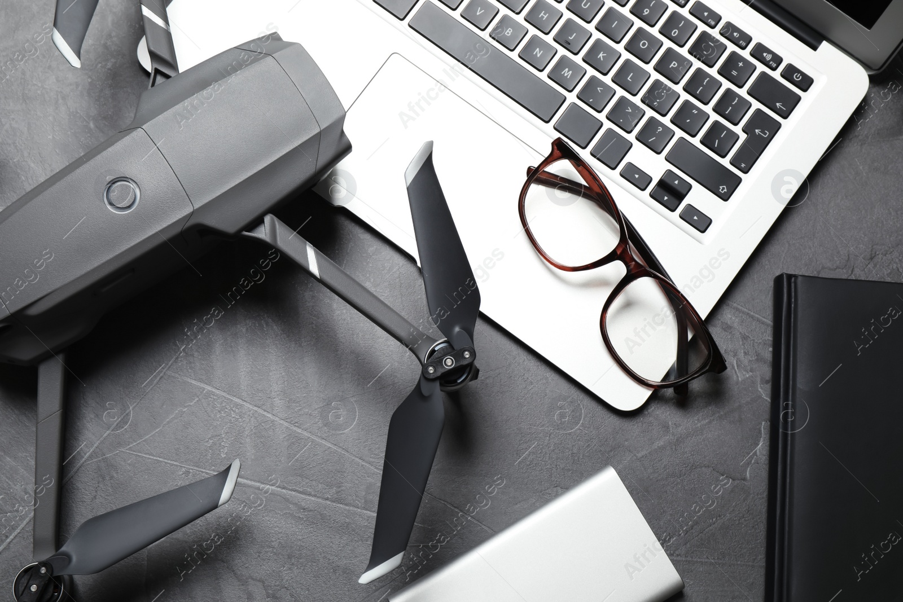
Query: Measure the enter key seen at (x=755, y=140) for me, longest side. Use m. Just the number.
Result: 0.034
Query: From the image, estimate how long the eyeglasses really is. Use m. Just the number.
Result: 0.143
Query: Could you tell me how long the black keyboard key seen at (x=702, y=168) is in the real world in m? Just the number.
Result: 0.042
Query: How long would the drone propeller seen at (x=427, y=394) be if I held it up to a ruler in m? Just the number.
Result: 0.208
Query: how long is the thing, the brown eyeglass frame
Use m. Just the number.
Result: 0.143
